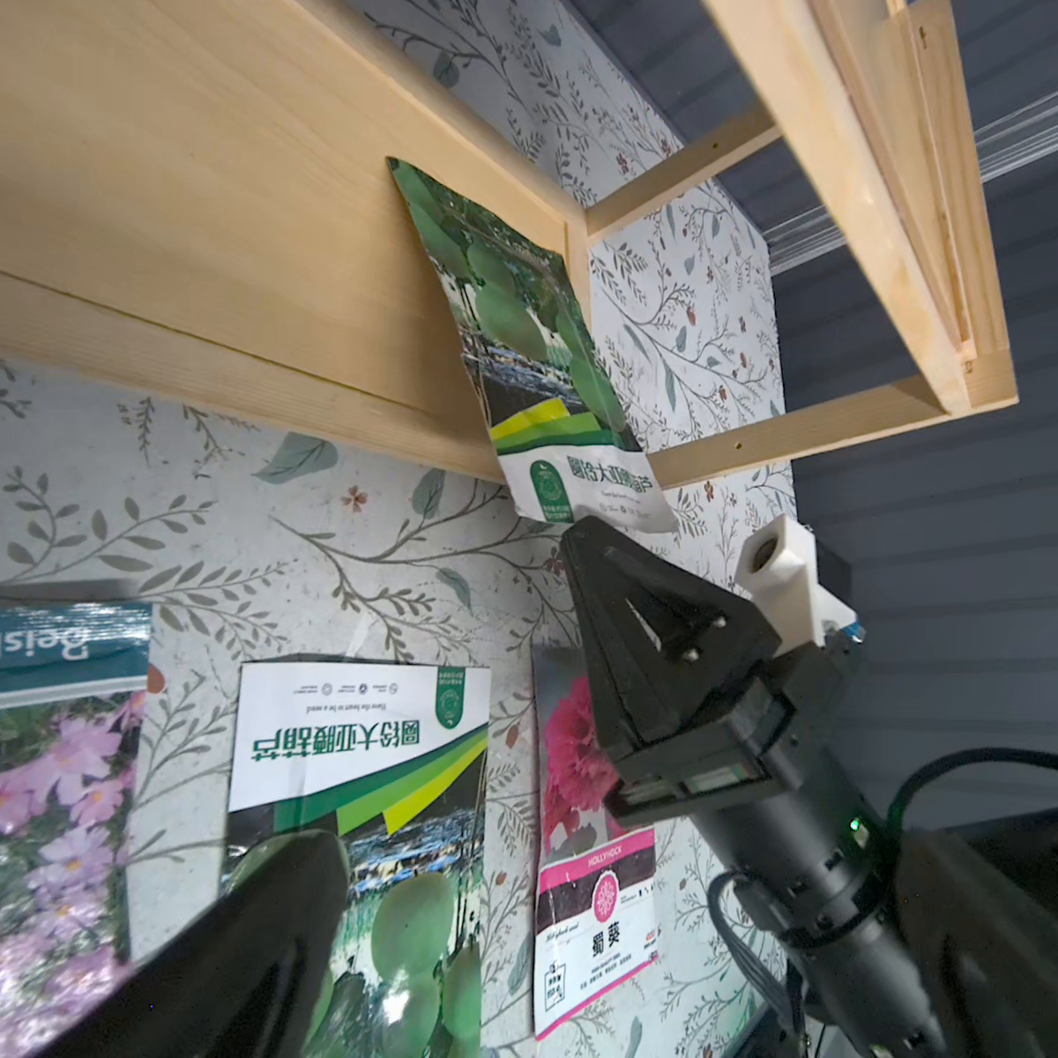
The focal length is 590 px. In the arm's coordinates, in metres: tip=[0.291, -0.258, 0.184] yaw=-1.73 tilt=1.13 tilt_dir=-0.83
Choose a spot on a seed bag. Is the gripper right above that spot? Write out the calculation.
Seed bag: pixel (527, 337)
Going straight down, the gripper lands at: (195, 800)
Gap right in the picture ≈ 0.078 m
Gap up in the picture ≈ 0.182 m
Picture right, in the arm's axes = (cos(yaw), sin(yaw)) = (cos(-1.73), sin(-1.73)) = (-0.159, -0.987)
Picture up, in the arm's axes = (-sin(yaw), cos(yaw)) = (0.987, -0.159)
Move = gap right × picture right + gap up × picture up = 0.078 × (-0.159, -0.987) + 0.182 × (0.987, -0.159) = (0.167, -0.106) m
Target = tip + move = (0.291, -0.258) + (0.167, -0.106) = (0.458, -0.364) m
Distance to move = √(0.167² + (-0.106)²) = 0.198 m
Lined up (within 0.02 m)? 0.198 ≥ 0.02, so no
